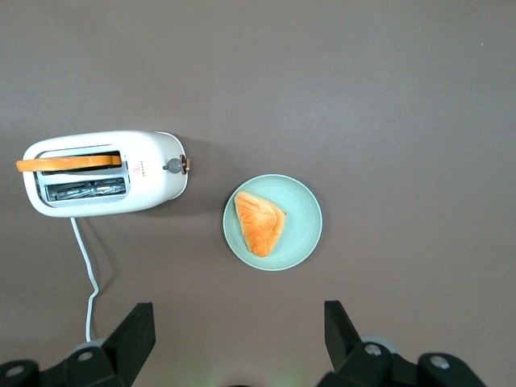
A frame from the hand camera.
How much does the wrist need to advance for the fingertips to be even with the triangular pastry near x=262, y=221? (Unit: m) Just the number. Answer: 0.44
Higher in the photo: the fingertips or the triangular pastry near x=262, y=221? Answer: The triangular pastry near x=262, y=221
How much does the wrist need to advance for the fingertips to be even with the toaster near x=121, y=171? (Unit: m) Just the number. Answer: 0.33
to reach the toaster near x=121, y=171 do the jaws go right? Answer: No
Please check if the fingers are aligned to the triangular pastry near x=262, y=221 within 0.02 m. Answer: No
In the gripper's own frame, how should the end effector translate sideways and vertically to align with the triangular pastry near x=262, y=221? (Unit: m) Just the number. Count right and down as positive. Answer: [0.01, 0.06]
